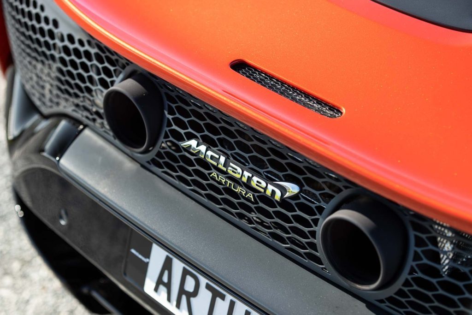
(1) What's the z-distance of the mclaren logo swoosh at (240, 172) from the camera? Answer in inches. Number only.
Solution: 49.2
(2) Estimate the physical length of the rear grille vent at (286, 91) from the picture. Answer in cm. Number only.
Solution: 16.5
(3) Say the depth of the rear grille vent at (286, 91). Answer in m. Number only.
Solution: 1.194
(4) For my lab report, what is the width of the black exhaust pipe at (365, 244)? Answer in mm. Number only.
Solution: 115
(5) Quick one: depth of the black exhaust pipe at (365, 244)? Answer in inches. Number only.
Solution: 47.8
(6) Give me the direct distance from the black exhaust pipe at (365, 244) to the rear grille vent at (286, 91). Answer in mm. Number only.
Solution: 242
